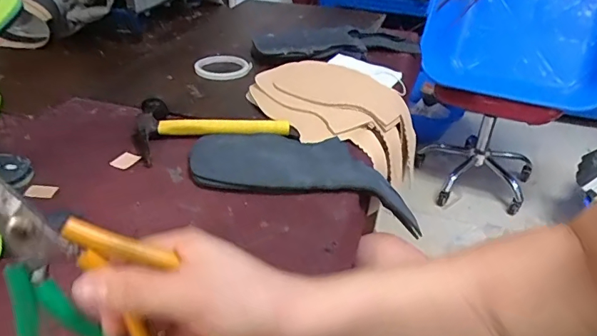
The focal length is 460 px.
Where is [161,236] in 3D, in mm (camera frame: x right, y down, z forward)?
(-76, 38, 256)

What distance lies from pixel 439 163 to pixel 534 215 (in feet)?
1.276

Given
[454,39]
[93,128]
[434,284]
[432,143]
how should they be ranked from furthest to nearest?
[432,143] > [454,39] > [93,128] > [434,284]

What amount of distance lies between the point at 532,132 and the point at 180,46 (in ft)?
4.648

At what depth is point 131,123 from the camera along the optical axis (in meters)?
0.656

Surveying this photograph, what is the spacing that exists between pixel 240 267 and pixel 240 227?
0.776 feet

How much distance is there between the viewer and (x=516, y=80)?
1.530 m

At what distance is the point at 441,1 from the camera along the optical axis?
1517mm

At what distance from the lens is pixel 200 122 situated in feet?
1.982

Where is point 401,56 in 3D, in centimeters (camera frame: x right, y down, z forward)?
(20.1, -21.7, 90.3)

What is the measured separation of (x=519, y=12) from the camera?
1554mm

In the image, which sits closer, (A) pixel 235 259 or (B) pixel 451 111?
(A) pixel 235 259

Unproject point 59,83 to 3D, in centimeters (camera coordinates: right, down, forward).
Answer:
(-40.1, -14.1, 78.7)

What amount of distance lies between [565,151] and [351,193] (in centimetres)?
163.0

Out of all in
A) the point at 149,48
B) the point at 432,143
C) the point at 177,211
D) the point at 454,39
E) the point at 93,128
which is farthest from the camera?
the point at 432,143

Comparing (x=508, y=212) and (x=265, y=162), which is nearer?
(x=265, y=162)

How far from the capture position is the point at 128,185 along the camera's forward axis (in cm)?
53.3

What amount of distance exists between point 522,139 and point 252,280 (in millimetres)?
1751

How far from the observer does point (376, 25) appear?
1.068m

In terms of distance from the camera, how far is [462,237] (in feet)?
5.144

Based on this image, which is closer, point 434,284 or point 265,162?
point 434,284

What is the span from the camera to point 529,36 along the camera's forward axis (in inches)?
60.52

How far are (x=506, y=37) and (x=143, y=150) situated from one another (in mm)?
1398
